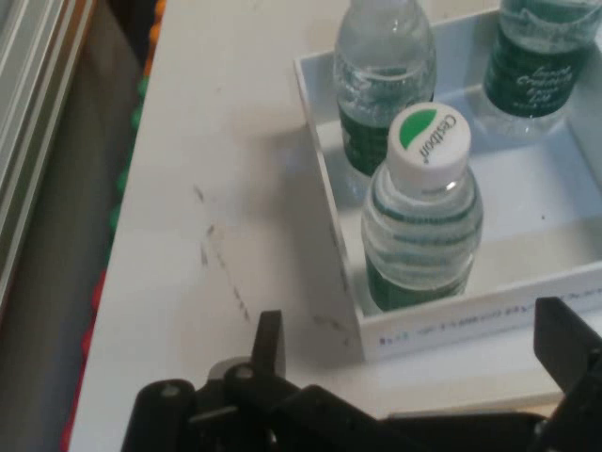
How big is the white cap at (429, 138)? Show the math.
Real size ≈ 3.5 cm
Opposite edges: (420, 189), (436, 103)
Size in pixels = √((436 − 420)² + (189 − 103)²) = 87 px
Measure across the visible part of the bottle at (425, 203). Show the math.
Real size ≈ 5.4 cm
Opposite edges: (363, 212), (480, 196)
Size in pixels = √((480 − 363)² + (212 − 196)²) = 118 px
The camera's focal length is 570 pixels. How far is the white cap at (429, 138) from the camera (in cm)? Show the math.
Distance from the camera = focal length × real size ÷ size in pixels = 570 × 3.5 ÷ 87 = 22.9 cm
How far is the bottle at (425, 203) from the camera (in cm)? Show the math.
Distance from the camera = focal length × real size ÷ size in pixels = 570 × 5.4 ÷ 118 = 26.1 cm
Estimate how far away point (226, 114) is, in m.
0.483
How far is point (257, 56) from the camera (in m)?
0.509
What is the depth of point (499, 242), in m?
0.397
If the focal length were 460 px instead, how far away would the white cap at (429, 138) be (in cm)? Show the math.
Distance from the camera = focal length × real size ÷ size in pixels = 460 × 3.5 ÷ 87 = 18.5 cm
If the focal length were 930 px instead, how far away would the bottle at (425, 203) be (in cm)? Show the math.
Distance from the camera = focal length × real size ÷ size in pixels = 930 × 5.4 ÷ 118 = 42.6 cm
